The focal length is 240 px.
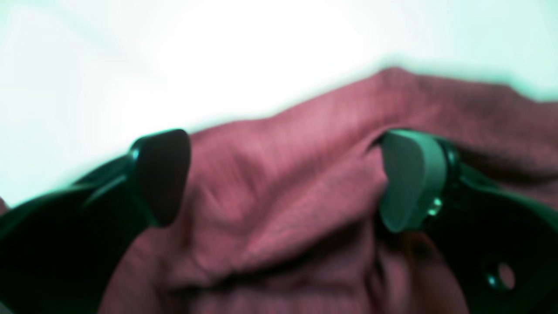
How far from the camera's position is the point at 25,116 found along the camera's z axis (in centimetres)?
18.3

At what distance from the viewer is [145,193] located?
68 millimetres

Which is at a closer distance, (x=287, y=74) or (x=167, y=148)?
(x=167, y=148)

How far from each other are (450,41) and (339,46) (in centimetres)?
10.0

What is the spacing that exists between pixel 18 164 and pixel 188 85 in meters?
0.136

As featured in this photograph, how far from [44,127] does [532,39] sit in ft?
1.382

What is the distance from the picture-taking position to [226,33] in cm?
21.0

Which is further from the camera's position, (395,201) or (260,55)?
(260,55)

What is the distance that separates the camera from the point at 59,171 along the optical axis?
0.554 feet

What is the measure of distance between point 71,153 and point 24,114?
0.193ft

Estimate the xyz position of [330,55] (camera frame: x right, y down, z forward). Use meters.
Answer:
(0.040, -0.090, 0.203)

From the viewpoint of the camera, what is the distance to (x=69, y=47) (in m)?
0.206

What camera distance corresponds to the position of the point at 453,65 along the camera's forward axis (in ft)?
0.658

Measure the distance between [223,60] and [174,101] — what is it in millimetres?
54

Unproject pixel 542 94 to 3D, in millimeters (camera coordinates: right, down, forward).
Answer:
(216, -54, 193)

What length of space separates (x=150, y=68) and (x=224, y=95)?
69 mm

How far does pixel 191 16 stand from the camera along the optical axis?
216 mm

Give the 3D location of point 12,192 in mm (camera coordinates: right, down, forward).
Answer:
(-192, 24, 163)

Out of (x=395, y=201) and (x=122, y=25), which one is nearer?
(x=395, y=201)

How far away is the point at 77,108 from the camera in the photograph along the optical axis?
7.31 inches

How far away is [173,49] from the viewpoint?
0.672ft
